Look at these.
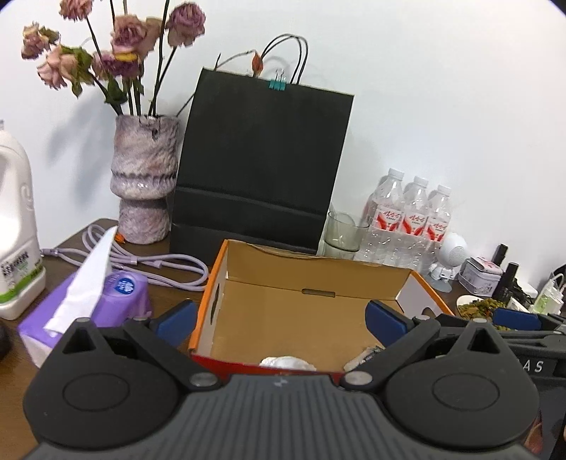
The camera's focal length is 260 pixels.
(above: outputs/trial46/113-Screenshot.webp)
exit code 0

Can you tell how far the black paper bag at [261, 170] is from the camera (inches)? 16.1 in.
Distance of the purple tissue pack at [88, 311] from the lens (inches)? 6.8 in.
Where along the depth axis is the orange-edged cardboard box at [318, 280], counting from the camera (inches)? 16.8 in.
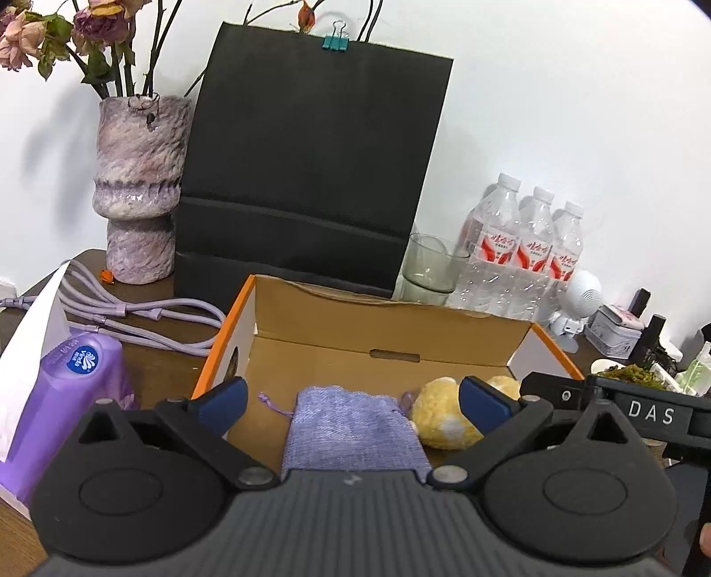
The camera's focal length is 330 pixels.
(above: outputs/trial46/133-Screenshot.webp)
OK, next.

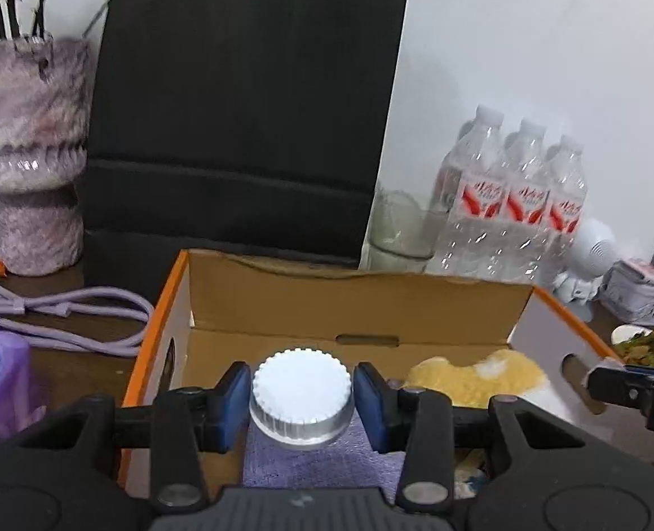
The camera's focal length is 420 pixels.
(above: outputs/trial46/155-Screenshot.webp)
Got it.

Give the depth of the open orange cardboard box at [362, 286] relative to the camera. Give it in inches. 13.7 in.
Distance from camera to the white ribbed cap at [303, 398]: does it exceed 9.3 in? No.
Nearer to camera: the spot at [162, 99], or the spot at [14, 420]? The spot at [14, 420].
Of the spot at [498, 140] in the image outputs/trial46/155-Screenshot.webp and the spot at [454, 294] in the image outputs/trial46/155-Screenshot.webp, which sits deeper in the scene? The spot at [498, 140] in the image outputs/trial46/155-Screenshot.webp.
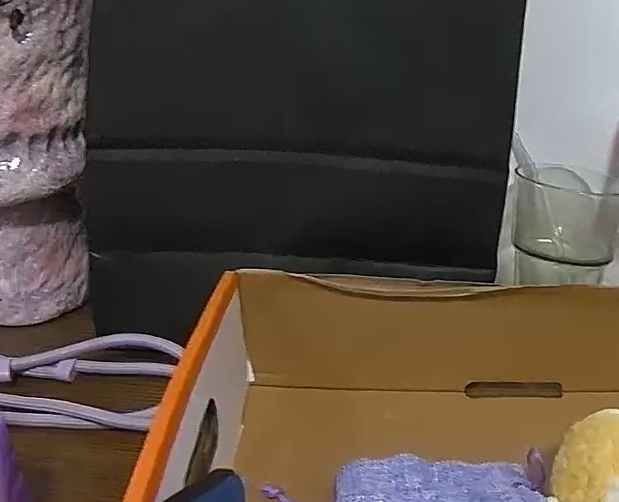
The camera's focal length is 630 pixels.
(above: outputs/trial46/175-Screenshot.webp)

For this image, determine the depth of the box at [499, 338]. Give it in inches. 13.3 in.
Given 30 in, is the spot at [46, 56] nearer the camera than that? Yes.
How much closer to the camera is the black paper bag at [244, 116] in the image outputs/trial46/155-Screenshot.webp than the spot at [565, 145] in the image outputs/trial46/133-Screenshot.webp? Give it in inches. 2.8 in.
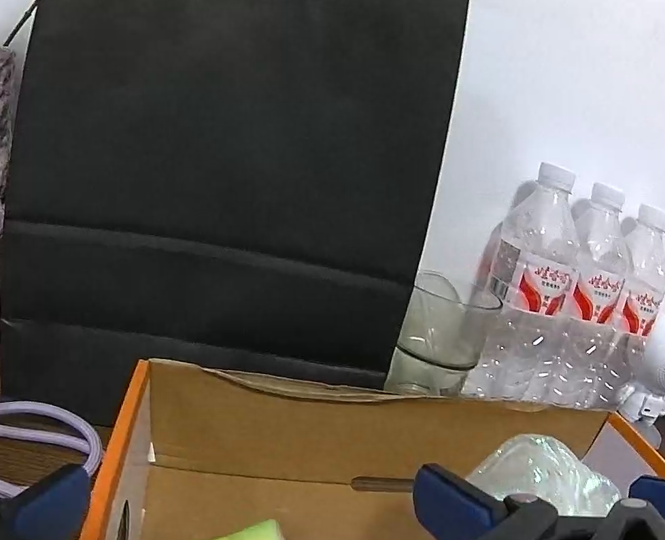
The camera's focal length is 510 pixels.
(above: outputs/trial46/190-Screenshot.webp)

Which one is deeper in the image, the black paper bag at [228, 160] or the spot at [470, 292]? The spot at [470, 292].
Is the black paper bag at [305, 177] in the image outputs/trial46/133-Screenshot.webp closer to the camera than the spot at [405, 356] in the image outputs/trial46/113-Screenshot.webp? No.
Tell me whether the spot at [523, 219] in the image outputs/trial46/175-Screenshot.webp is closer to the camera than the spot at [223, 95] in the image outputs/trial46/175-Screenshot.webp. No.
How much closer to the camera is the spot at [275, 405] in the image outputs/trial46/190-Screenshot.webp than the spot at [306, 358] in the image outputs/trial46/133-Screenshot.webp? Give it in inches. 2.3 in.
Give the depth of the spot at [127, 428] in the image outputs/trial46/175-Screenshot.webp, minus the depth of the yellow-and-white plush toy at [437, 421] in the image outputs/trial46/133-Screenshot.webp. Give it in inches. 3.1 in.
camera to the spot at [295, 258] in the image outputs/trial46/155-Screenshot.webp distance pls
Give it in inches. 14.7 in.
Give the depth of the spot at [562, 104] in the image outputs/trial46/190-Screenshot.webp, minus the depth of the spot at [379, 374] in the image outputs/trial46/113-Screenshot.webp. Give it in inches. 14.0 in.
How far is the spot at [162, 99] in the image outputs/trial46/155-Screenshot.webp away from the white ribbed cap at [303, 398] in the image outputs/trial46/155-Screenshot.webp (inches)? 11.1 in.
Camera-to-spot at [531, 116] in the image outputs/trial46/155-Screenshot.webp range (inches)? 18.2 in.
